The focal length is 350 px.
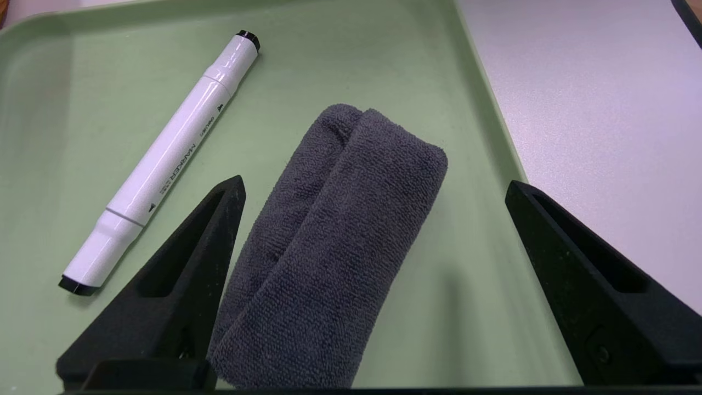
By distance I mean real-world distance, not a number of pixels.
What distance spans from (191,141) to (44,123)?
90mm

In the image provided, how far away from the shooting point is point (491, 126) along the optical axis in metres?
0.19

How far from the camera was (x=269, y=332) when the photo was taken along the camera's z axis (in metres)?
0.11

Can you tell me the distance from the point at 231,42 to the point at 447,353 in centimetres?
18.9

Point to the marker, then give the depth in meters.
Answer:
[169,153], 0.168 meters

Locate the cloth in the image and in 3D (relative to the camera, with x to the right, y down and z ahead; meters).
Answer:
[334,231], at (-0.005, 0.011, 0.121)

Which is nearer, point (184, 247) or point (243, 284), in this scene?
point (184, 247)

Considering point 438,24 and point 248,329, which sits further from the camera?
point 438,24

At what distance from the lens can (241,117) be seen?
19.1cm

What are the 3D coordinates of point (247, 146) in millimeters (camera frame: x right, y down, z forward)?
(-54, -28, 185)

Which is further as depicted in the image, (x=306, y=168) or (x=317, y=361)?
(x=306, y=168)

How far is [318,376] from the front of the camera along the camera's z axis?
0.11 m

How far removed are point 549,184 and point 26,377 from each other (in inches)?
10.00

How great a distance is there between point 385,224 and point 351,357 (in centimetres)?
4.7

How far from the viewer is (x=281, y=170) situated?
18.1cm

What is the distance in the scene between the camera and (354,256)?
0.397ft

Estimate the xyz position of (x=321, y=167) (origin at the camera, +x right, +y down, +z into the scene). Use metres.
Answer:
(-0.011, -0.012, 0.135)

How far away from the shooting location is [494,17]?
21.5 centimetres

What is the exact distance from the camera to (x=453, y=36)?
208 mm
